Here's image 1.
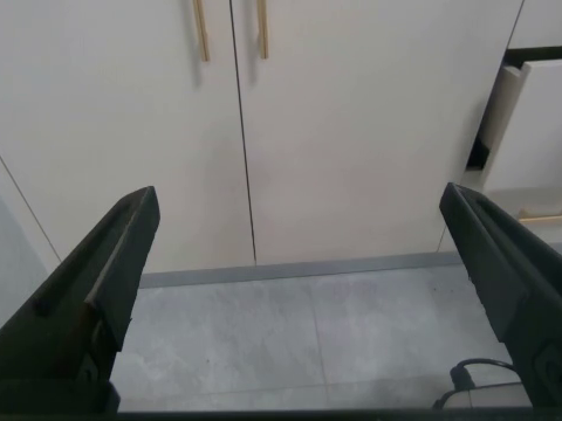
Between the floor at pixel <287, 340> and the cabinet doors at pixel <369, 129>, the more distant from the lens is the floor.
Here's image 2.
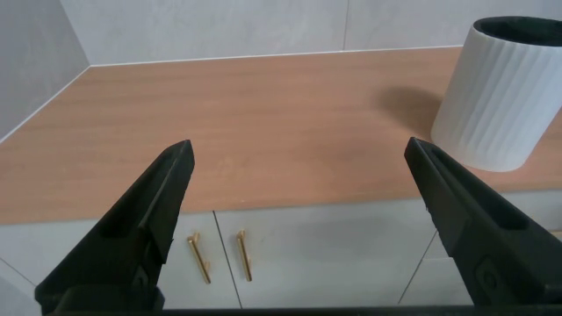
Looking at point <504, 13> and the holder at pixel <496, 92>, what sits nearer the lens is the holder at pixel <496, 92>.
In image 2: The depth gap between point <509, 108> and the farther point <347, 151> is eleven centimetres.
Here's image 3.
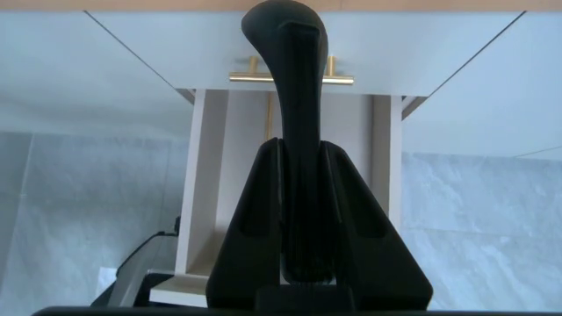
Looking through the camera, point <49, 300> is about one hundred eight centimetres away.
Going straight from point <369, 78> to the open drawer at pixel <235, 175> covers thirty-six centimetres.
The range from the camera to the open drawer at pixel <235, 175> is sixty-three centimetres.
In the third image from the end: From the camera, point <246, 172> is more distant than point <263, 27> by eighteen centimetres.
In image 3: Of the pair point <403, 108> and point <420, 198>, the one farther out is point <420, 198>.
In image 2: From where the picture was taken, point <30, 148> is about fifty-three centimetres away.
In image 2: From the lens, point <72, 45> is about seventy-nine centimetres away.
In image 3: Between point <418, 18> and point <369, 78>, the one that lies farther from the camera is point <369, 78>.
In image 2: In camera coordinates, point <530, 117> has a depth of thirty-nine centimetres.
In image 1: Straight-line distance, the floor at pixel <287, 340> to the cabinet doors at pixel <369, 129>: forty-eight centimetres.
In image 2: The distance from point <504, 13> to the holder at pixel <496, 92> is sixty-nine centimetres.
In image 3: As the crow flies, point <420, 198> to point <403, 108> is fifty-six centimetres.
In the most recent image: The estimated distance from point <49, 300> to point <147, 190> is fifty-six centimetres.
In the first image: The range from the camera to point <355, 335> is eighty-four centimetres.
